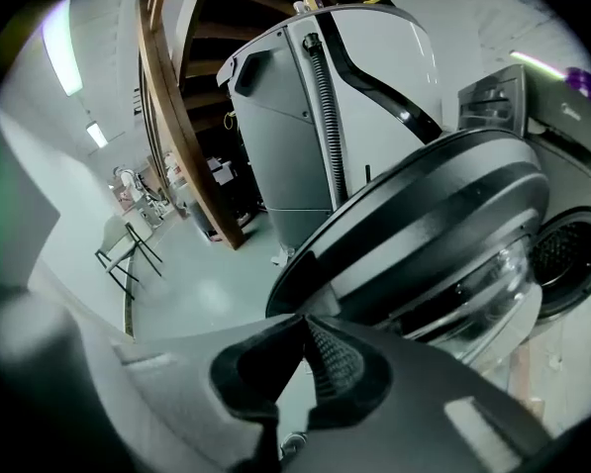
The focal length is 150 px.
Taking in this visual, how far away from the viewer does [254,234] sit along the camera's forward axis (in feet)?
4.428

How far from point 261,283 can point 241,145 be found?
1.201 m

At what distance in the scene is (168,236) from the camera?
2.046 m

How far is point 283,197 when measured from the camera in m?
0.537

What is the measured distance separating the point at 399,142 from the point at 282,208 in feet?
1.425

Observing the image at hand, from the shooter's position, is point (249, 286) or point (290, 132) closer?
point (290, 132)

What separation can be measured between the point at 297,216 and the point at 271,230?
0.788m

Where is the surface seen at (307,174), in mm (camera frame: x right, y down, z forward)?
(35, -189, 438)

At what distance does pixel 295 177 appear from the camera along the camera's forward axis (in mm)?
463

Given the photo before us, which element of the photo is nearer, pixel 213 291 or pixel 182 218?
pixel 213 291

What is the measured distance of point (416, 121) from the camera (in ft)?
0.803

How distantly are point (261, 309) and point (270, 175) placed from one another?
66.9 centimetres

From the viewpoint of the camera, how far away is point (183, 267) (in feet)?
4.202

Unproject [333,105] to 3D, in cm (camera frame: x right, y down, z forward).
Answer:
(8.5, -31.9, 29.0)

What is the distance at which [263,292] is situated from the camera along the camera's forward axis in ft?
2.777

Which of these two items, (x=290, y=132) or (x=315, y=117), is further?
(x=290, y=132)

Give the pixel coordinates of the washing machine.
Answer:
(571, 187)

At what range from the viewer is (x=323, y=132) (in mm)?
340
